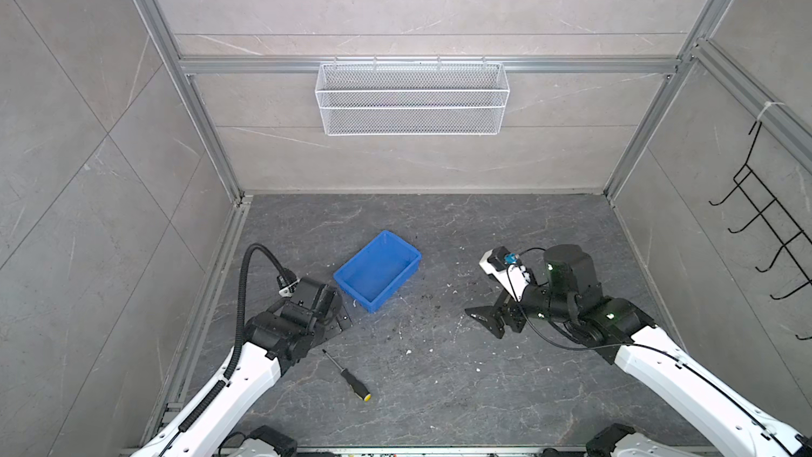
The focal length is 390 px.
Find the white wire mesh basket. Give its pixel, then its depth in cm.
(349, 105), 95.9 cm
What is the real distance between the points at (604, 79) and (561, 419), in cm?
81.1
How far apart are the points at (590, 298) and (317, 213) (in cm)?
82.0
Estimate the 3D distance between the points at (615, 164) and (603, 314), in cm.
79.8
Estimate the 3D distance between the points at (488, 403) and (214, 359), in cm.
61.9
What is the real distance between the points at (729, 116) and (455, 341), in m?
0.755
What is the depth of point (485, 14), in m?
0.865
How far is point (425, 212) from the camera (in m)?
1.190
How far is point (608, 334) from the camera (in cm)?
53.3
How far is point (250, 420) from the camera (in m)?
0.819
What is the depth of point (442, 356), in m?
0.903
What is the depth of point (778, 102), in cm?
71.8
